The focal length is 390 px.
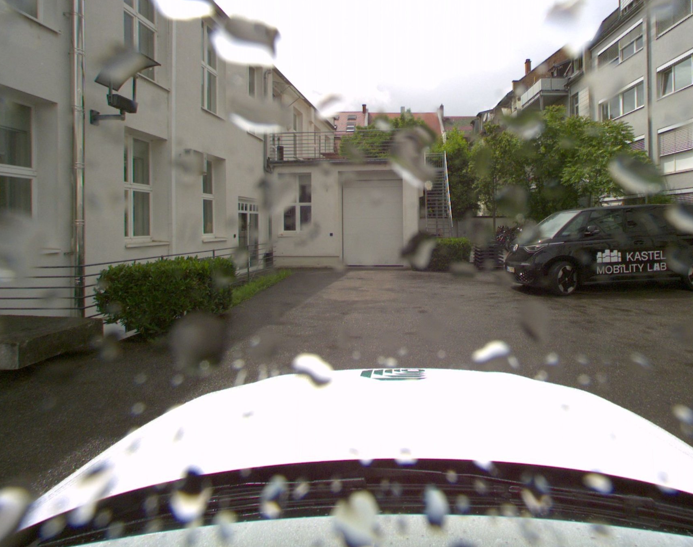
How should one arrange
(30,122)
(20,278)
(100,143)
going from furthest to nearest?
(100,143) > (30,122) > (20,278)

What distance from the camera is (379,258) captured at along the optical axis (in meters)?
15.6

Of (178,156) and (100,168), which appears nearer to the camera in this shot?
(100,168)

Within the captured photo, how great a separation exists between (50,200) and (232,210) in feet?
19.6

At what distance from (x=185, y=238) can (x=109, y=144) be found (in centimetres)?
307

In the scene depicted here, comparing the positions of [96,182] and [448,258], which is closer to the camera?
[96,182]

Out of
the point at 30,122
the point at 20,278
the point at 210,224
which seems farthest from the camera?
the point at 210,224

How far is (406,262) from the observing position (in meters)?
14.7

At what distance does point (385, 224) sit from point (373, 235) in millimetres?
650

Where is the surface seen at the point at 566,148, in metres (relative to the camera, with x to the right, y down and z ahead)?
(10.88, -6.05, 17.84)

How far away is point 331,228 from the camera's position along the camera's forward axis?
15129 millimetres

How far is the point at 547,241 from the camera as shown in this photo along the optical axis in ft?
26.3

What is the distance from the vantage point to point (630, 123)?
19.4m

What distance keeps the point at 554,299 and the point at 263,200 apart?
10963 mm

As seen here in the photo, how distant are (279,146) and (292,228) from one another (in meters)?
3.79

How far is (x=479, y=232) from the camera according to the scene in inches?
977

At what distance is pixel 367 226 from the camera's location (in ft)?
51.1

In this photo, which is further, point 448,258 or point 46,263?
point 448,258

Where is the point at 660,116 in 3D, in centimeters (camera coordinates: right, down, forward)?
(1553, -760, 1714)

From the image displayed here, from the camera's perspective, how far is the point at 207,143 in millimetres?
11127

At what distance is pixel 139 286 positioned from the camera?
546cm

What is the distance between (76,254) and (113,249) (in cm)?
94

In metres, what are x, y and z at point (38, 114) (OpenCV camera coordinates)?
(-5.12, -2.66, 6.87)
